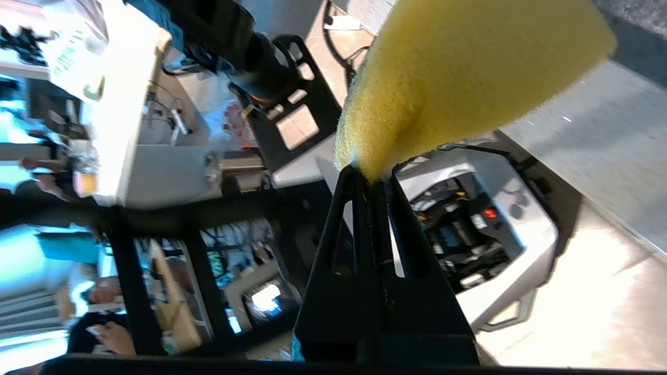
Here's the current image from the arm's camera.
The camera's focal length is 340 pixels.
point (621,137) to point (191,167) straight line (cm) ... 198.3
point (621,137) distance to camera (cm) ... 28.2
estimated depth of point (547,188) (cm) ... 106.7
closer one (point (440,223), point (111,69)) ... point (440,223)
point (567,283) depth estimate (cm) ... 104.5
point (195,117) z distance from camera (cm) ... 266.3
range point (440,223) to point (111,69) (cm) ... 132.4
